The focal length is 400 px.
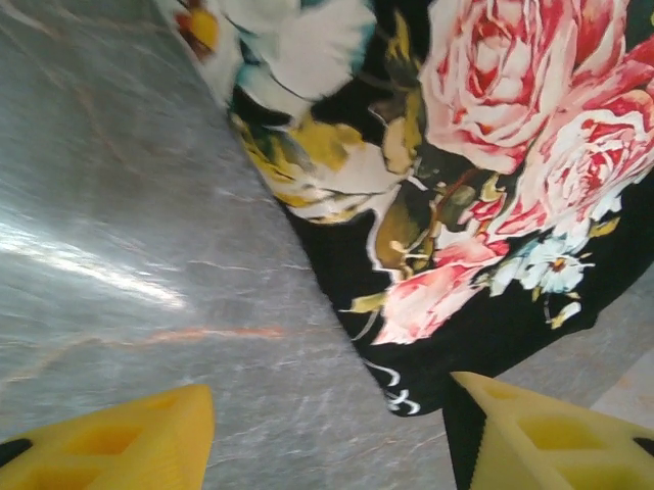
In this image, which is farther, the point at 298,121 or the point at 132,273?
the point at 132,273

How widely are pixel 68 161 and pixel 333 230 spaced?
0.07 m

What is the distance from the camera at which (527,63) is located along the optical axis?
11.1 cm

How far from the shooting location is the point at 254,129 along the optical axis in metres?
0.09

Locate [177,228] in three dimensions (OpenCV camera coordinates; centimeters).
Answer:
(-4.4, -0.5, 12.3)

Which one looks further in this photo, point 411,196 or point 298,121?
point 411,196

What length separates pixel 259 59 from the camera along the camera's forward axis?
0.08 m

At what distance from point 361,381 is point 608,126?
161 millimetres

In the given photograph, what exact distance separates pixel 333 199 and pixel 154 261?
6.1 cm

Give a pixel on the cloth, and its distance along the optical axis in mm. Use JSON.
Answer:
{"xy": [489, 185], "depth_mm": 125}

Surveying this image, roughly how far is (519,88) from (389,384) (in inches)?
4.98

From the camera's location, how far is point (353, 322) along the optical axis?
0.14 m

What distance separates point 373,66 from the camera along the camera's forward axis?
3.67 inches

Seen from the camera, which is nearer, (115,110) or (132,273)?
(115,110)

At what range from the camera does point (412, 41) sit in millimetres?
94

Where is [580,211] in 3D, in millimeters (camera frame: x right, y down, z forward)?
(113, -15, 173)

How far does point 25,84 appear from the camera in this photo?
8.9cm

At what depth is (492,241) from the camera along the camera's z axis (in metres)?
0.14
